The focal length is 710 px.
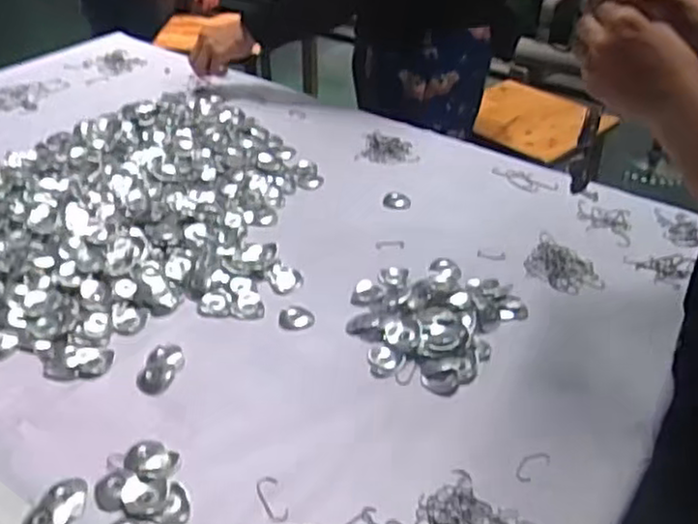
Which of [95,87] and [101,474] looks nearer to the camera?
[101,474]

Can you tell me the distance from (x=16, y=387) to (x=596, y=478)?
0.525 m

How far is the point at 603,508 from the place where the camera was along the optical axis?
56.7cm

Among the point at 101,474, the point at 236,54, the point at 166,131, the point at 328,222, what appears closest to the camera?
the point at 101,474

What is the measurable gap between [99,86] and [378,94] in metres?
0.489

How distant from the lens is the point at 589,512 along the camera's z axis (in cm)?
56.1

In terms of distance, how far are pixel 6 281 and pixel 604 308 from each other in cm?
64.1

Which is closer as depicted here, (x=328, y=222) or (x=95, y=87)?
(x=328, y=222)

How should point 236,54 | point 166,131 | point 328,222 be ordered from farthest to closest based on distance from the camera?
point 236,54
point 166,131
point 328,222

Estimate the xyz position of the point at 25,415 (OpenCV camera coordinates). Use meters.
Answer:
(-0.288, 0.137, 0.632)

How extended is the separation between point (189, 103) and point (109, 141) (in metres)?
0.175

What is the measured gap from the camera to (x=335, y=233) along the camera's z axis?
2.881 feet

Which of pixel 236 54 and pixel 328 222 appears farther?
pixel 236 54

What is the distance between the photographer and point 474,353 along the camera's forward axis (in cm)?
69.0

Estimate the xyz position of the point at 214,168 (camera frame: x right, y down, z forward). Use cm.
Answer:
(-18.6, -12.9, 98.0)

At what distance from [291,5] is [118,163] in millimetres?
869

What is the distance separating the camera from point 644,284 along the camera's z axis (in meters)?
0.795

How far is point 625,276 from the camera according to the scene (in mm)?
810

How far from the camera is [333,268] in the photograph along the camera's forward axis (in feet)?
2.667

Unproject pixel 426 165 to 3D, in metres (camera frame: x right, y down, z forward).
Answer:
(0.112, -0.138, 1.017)

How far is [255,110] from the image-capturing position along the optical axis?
3.736 ft

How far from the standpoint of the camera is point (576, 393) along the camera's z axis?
65.6cm

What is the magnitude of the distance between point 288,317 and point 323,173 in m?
0.309
